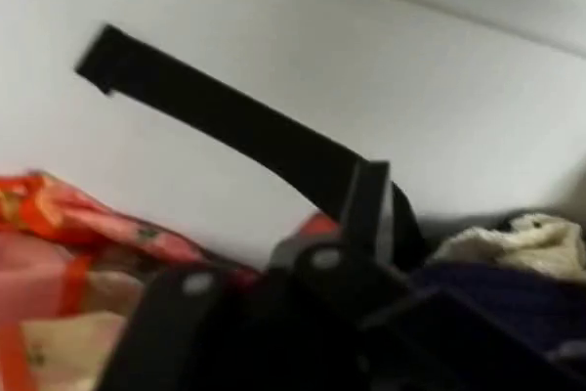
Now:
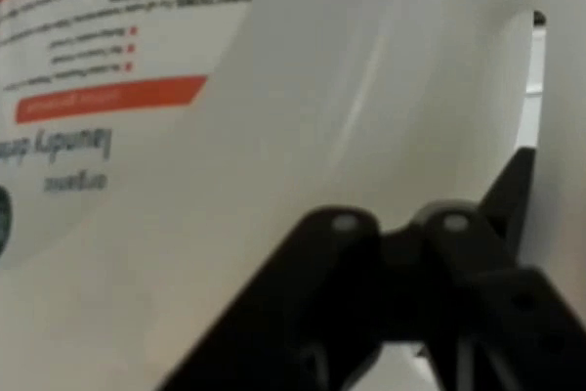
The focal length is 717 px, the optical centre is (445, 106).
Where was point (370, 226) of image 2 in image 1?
moved
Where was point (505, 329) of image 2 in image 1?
on the gripper
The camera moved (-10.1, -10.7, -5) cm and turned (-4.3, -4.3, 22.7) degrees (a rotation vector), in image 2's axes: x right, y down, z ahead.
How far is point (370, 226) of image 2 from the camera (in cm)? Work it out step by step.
In image 1: it moved, so can't triangulate
Depth ≈ 12.1 cm
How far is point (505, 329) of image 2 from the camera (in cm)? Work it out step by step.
In image 1: it moves with the camera, so can't triangulate
Depth ≈ 9.2 cm
